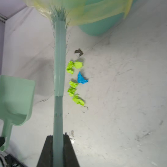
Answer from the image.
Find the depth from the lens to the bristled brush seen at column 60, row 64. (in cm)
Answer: 8.8 centimetres
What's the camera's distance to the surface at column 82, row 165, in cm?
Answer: 31.5 centimetres
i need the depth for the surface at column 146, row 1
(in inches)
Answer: 11.4 inches
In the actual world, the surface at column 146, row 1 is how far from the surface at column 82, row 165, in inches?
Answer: 17.1 inches
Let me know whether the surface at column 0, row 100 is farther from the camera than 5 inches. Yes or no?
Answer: Yes
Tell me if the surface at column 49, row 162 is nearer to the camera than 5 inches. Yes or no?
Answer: Yes
